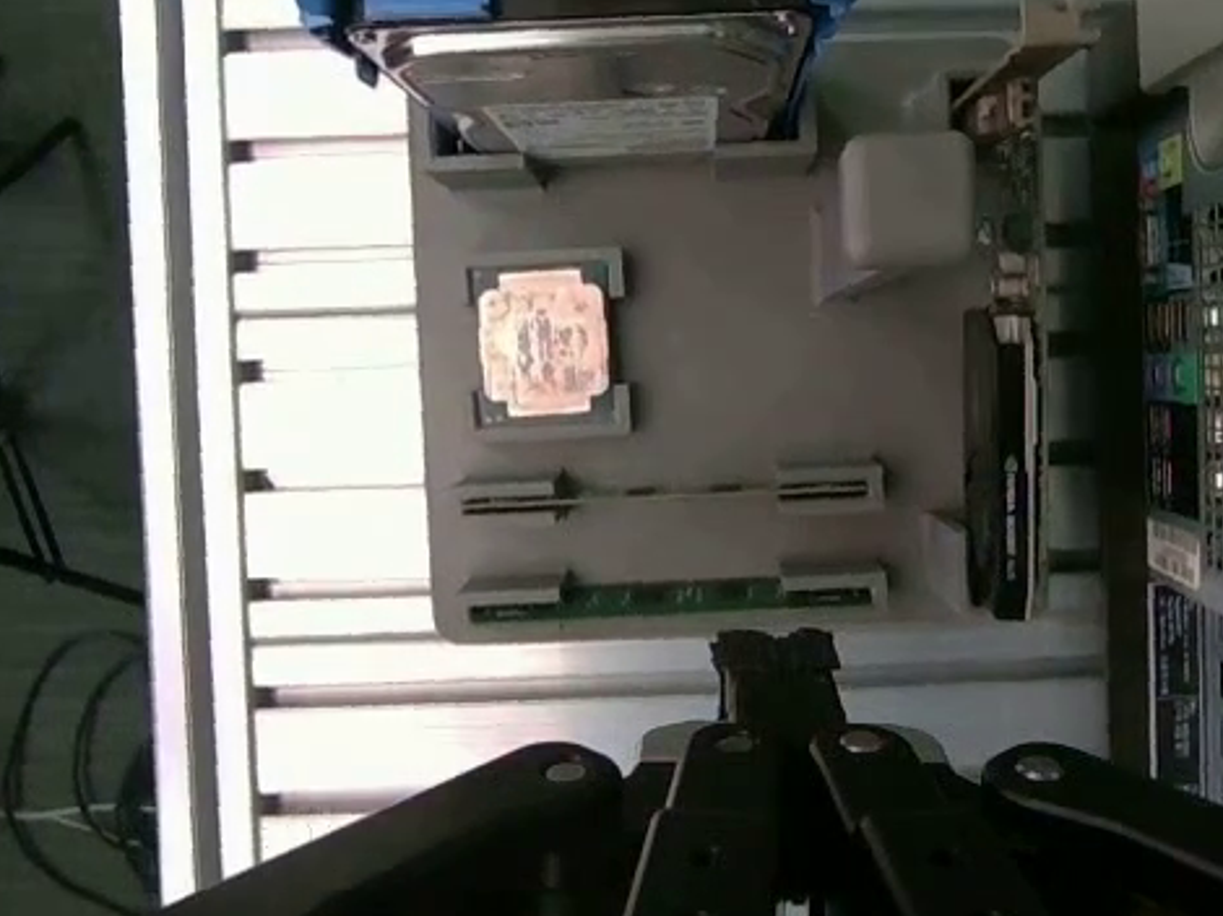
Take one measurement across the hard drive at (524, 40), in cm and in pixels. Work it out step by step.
True span ≈ 11.0 cm
Endpoints: (329, 42), (823, 39)
Apparent span = √((823 - 329)² + (42 - 39)²) = 494 px
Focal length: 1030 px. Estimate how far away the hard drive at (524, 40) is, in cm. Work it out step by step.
Distance from the camera = focal length · true span / apparent span = 1030 · 11.0 / 494 = 22.9 cm
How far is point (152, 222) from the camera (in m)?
0.37
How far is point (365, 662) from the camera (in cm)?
37.3
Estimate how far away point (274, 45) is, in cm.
37.0
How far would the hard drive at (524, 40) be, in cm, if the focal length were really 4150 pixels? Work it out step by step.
Distance from the camera = focal length · true span / apparent span = 4150 · 11.0 / 494 = 92.4 cm
